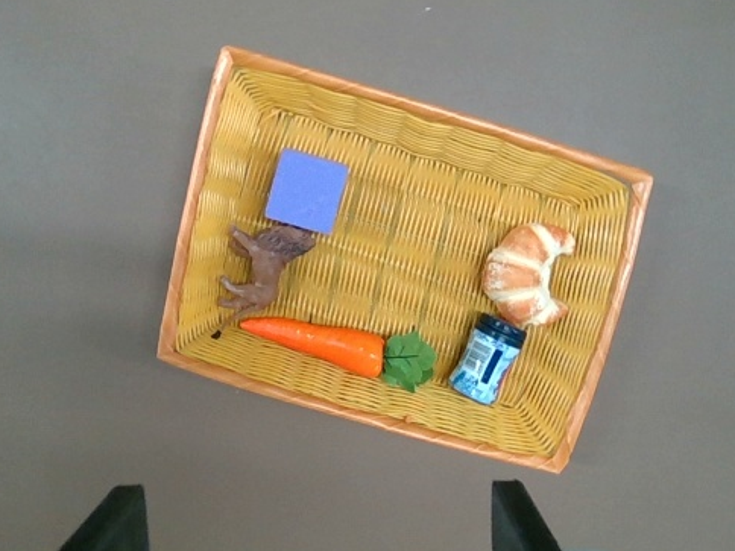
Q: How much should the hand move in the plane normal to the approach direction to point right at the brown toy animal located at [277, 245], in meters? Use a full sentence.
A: The alignment correction needed for the brown toy animal located at [277, 245] in gripper coordinates is 0.063 m left and 0.044 m up.
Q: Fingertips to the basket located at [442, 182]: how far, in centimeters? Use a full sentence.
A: Measured at the fingertips, my distance to the basket located at [442, 182] is 44.1 cm.
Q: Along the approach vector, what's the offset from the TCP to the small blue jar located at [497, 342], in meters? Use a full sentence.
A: Along the tool axis, the small blue jar located at [497, 342] sits beyond the tool tip by 0.378 m.
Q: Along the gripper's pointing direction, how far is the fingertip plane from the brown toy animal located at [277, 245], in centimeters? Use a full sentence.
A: In the gripper's forward direction, the gap from the tips to the brown toy animal located at [277, 245] measures 39.3 cm.
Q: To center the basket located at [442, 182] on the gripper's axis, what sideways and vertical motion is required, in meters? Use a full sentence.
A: To line the gripper up with the basket located at [442, 182] in its own frame, it should move 0.094 m right and 0.103 m up.
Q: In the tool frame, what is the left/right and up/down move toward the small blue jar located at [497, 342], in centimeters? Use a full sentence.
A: Aligning the claw with the small blue jar located at [497, 342] in the gripper frame takes 14.1 cm right and 4.5 cm down.
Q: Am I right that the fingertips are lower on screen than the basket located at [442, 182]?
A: Yes.
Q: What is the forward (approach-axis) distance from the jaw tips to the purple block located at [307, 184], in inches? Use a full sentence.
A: Along the gripper's pointing direction, the purple block located at [307, 184] lies ahead of the fingertips by 14.2 in.
